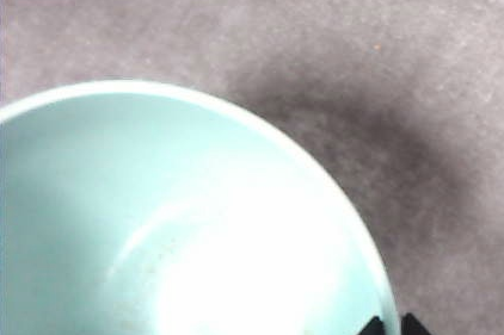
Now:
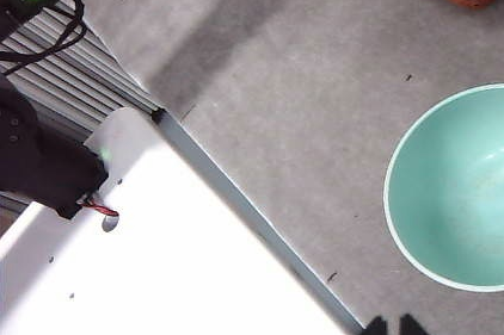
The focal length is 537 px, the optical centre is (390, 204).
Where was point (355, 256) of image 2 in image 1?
out of view
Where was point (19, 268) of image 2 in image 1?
out of view
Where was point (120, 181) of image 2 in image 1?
out of view
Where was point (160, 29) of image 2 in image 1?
out of view
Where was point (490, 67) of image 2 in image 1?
out of view
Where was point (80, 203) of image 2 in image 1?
out of view
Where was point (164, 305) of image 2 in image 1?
out of view
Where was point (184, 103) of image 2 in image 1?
out of view
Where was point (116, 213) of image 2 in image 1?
out of view
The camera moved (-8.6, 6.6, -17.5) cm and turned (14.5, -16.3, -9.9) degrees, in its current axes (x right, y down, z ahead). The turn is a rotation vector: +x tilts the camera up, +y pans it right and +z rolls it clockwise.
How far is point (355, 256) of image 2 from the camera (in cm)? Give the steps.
Same point in image 1: out of view, so can't triangulate
Estimated depth ≈ 36.7 cm
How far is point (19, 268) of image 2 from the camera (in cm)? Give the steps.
Same point in image 1: out of view, so can't triangulate
Estimated depth ≈ 49.5 cm
